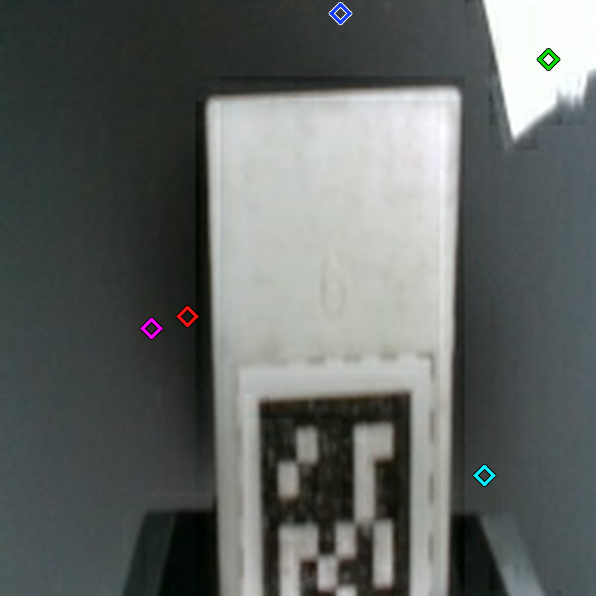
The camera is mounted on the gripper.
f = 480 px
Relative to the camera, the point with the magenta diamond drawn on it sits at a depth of 9.3 centimetres.
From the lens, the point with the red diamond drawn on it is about 9.3 centimetres away.
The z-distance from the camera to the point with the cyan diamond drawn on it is 9.6 centimetres.
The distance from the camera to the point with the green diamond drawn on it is 8.7 centimetres.
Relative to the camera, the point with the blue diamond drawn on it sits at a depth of 8.7 centimetres.
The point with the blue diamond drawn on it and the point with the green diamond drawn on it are 3.8 centimetres apart.
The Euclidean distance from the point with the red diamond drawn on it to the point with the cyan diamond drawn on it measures 6.1 centimetres.
